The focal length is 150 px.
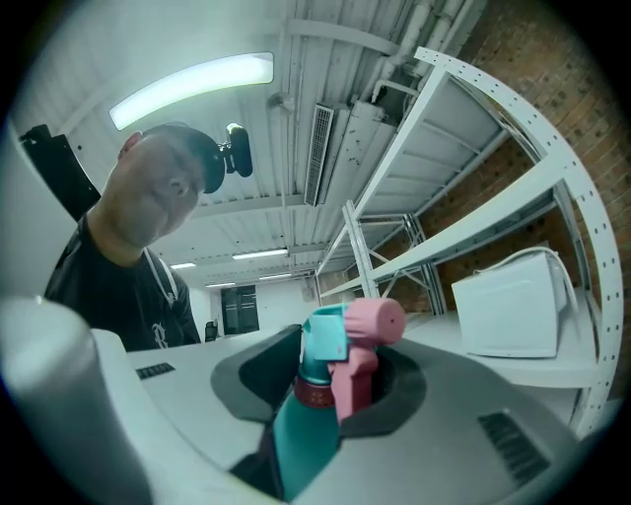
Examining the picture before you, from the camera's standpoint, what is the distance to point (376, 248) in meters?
1.889

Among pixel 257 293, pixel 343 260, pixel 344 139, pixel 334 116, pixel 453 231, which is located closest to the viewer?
pixel 453 231

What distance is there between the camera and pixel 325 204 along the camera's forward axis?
2.089m

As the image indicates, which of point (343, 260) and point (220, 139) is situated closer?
point (220, 139)

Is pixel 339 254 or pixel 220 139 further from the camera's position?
pixel 339 254

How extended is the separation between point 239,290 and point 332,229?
4299 millimetres

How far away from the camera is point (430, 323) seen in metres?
0.827

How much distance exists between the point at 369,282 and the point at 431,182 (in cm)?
78.1

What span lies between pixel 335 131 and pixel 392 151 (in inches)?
35.12

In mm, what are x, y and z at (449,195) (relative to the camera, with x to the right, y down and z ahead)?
(967, -438, 839)

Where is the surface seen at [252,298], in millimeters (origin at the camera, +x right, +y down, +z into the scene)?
(-2473, 1652, 5323)

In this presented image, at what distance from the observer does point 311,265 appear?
5532mm

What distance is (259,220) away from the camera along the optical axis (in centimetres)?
271.4

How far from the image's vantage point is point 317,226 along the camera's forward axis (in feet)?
11.157

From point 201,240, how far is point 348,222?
334.4 centimetres

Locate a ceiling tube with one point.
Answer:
(191, 87)

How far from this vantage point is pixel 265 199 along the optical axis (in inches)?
84.07

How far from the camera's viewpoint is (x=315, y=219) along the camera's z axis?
309.4 cm
